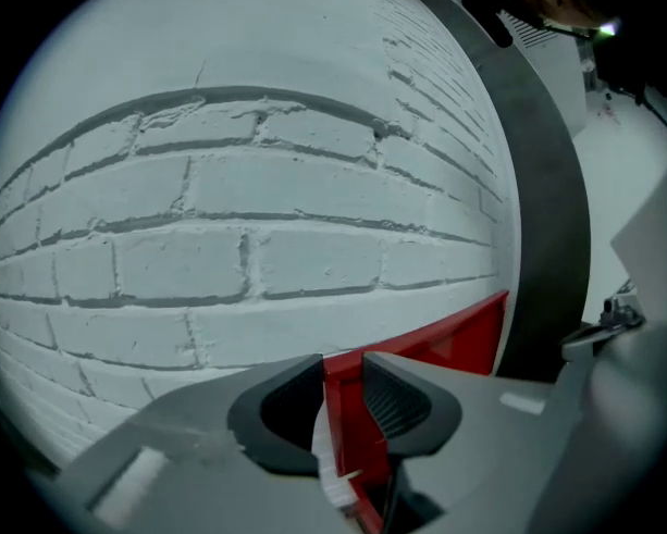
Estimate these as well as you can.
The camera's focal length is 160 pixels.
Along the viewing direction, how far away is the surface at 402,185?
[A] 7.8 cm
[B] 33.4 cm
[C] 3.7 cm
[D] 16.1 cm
[D] 16.1 cm
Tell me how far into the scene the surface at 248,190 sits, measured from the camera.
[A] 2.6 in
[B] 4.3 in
[B] 4.3 in
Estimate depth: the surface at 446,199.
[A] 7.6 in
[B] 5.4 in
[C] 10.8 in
[A] 7.6 in
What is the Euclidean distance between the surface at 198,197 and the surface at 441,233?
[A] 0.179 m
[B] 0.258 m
[B] 0.258 m
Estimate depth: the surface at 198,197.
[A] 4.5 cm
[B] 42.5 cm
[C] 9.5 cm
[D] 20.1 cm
[C] 9.5 cm
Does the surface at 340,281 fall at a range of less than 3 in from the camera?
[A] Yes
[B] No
[B] No
